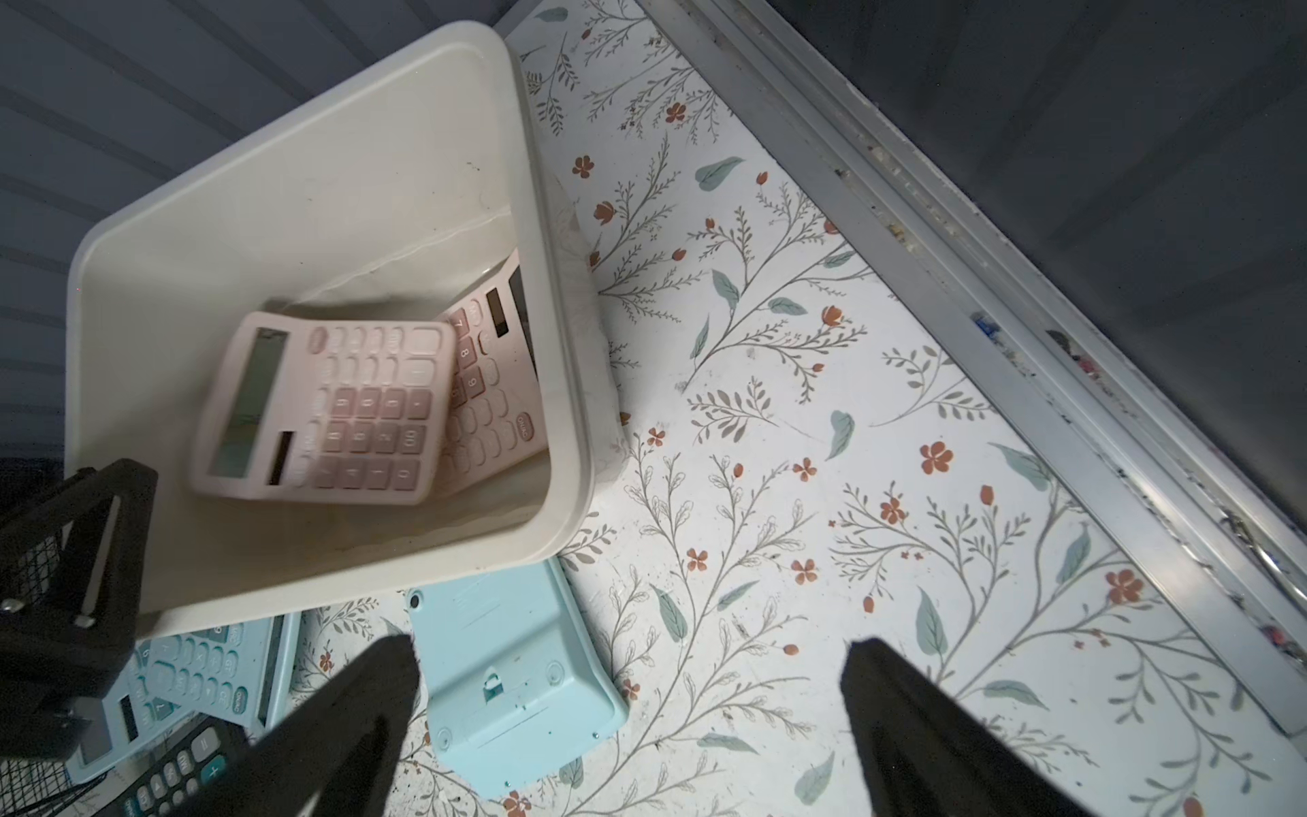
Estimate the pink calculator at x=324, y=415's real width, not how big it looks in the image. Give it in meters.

approx. 0.154 m

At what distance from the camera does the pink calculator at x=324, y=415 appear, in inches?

approx. 12.1 in

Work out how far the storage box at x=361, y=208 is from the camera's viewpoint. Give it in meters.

approx. 0.275 m

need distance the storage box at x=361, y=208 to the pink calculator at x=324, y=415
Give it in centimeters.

approx. 12.9 cm

